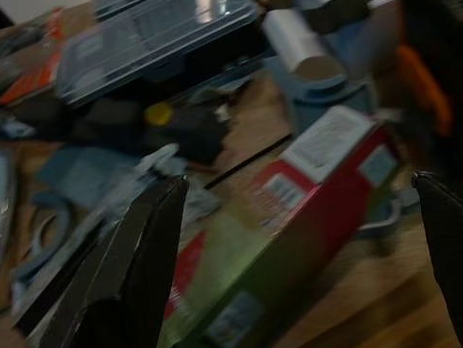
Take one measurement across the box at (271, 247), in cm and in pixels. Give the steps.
Actual size ≈ 5.1 cm
Opposite edges: (223, 206), (311, 281)
Size in pixels = sqrt((311 - 223)^2 + (281 - 206)^2) = 116 px
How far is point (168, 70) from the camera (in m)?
0.275
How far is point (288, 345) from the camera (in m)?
0.164
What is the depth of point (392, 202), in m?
0.187
